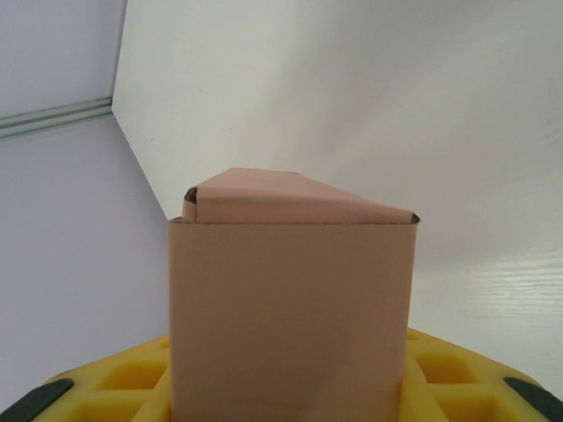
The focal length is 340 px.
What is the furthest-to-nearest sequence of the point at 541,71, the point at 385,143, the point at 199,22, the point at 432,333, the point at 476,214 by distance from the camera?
the point at 199,22, the point at 432,333, the point at 385,143, the point at 476,214, the point at 541,71

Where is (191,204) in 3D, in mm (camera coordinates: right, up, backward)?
(-15, 1, -56)

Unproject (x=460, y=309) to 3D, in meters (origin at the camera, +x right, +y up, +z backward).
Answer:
(0.144, -0.081, -0.278)

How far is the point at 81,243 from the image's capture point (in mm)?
707

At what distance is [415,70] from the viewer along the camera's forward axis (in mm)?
231

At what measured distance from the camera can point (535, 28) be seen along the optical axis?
0.579 feet

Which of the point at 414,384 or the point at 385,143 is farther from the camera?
the point at 385,143

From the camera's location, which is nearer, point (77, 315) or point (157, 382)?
point (157, 382)

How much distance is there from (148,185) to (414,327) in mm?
676

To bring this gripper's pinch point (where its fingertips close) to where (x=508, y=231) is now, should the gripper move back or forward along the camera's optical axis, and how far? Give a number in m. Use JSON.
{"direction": "forward", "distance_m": 0.132}

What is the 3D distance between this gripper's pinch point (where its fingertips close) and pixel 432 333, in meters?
0.267

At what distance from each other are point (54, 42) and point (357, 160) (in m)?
0.558

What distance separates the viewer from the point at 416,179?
0.264m

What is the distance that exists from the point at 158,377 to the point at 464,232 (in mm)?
239

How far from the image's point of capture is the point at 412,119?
24.7 centimetres

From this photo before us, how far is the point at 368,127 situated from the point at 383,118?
17 millimetres

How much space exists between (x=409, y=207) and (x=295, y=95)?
0.490 feet

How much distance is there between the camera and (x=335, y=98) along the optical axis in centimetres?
29.2

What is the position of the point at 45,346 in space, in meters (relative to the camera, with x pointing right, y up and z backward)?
(-0.446, -0.255, -0.637)

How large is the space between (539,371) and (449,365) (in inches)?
9.72

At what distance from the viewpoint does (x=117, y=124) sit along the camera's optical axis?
0.807 m

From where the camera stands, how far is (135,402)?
0.192ft

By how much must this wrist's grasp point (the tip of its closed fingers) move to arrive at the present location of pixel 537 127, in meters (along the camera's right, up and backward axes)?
(0.142, 0.082, -0.098)

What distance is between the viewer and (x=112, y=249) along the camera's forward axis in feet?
2.407

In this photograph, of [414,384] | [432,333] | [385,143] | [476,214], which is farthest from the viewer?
[432,333]

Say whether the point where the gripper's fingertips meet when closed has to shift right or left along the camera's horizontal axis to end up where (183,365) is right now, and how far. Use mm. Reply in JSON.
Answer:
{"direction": "left", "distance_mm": 18}

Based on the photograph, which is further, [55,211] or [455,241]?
[55,211]
